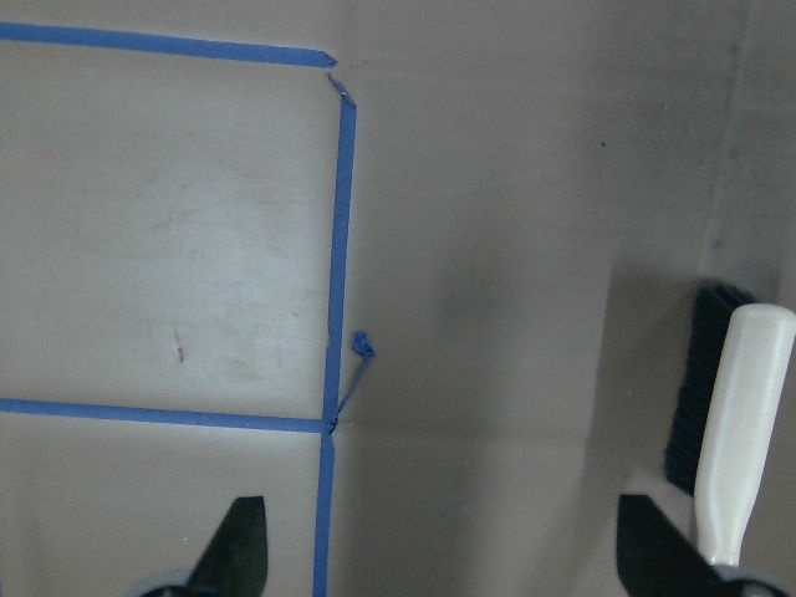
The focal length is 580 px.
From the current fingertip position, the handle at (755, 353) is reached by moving 20 centimetres right, 1 centimetre up and 19 centimetres forward.
